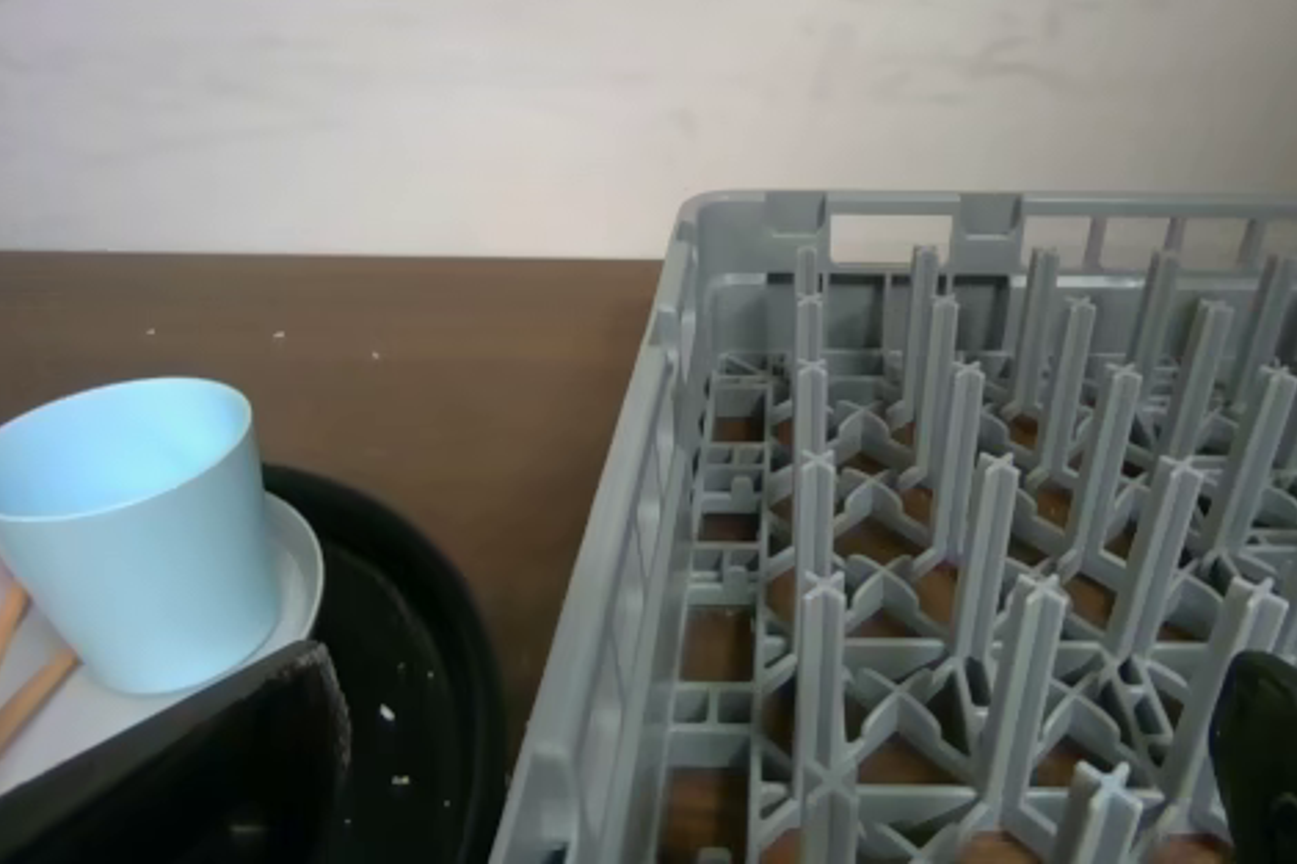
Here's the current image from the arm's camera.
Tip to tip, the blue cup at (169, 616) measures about four inches.
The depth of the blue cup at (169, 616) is eleven inches.
